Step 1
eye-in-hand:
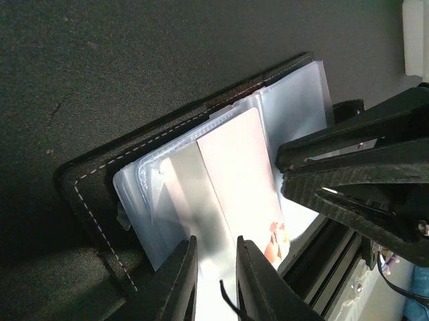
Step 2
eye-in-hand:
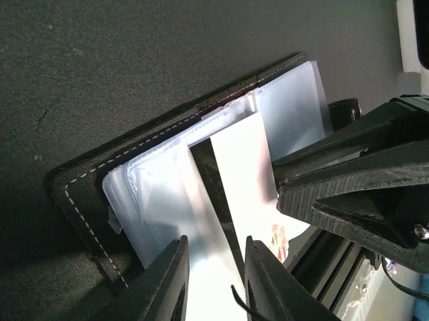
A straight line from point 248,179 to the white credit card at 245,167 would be 0.6 centimeters long.
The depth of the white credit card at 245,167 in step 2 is 11.8 centimeters.
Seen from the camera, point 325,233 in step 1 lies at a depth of 22.9 centimeters.
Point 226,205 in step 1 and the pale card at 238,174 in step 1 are 1.5 centimeters apart.
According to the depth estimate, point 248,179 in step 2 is 12.0 centimeters from the camera.
